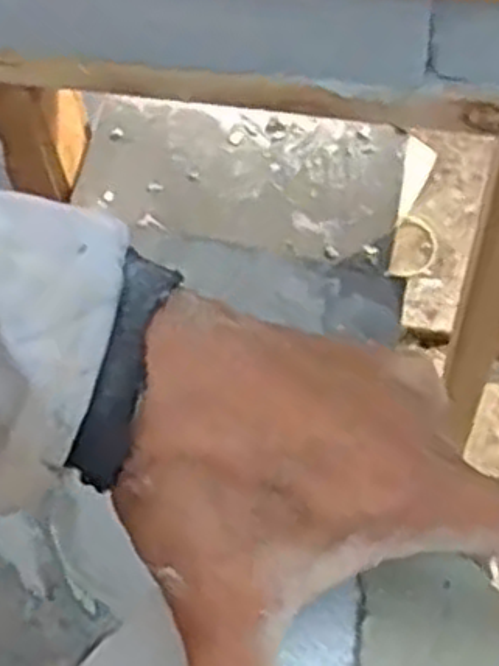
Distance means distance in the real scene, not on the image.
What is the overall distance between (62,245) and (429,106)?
0.541 metres

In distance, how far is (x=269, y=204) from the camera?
0.957 metres

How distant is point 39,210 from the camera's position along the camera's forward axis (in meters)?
0.258

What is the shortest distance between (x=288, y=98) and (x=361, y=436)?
1.802 ft

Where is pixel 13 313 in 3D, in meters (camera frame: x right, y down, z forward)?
(-0.055, -0.005, 0.237)

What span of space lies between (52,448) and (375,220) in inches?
28.73

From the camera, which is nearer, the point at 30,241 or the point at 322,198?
the point at 30,241

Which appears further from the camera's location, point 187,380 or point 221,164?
point 221,164

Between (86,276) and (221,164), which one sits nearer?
(86,276)

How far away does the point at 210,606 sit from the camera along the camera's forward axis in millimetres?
254

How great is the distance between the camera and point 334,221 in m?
0.941

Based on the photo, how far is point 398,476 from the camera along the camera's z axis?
0.871 feet

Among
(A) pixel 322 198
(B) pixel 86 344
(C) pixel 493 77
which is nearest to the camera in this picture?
(B) pixel 86 344

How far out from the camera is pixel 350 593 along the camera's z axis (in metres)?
0.302

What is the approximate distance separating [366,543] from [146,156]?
0.760 meters

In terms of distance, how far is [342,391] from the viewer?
0.278 meters

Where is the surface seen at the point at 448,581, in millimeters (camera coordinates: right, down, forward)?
(62, 77, 320)

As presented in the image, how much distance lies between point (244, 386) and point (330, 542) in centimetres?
4.5

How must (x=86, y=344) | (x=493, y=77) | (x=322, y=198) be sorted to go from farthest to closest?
(x=322, y=198), (x=493, y=77), (x=86, y=344)

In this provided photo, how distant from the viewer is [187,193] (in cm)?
96.7

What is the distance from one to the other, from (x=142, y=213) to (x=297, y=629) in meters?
0.712

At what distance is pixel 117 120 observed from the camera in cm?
100.0

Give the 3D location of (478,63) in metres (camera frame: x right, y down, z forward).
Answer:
(0.165, -0.195, 0.718)
